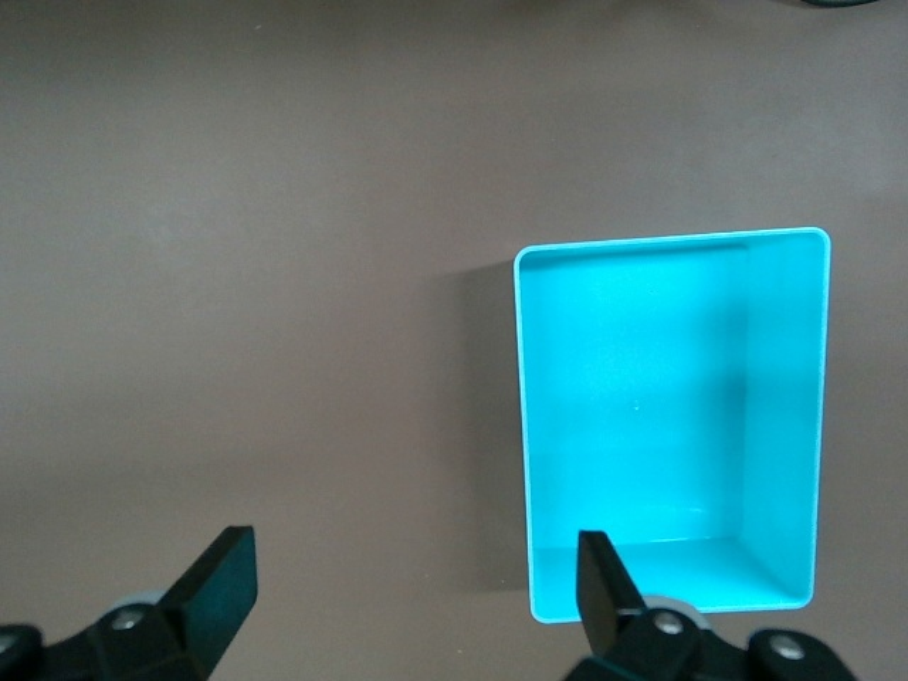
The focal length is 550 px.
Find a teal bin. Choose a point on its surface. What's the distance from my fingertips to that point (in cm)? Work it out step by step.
Where the fingertips would meet: pixel (421, 542), depth ≈ 16.4 cm
Teal bin: pixel (673, 351), depth ≈ 52.6 cm
Forward = object depth − fingertip depth = 52.6 − 16.4 = 36.2 cm
Right of the fingertips ≈ 21.8 cm
Down from the fingertips ≈ -5.2 cm
Total distance = √(forward² + right² + down²) = √(36.2² + 21.8² + (-5.2)²) = 42.6 cm
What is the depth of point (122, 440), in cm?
55.0
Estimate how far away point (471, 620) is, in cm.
57.3
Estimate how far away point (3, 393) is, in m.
0.544
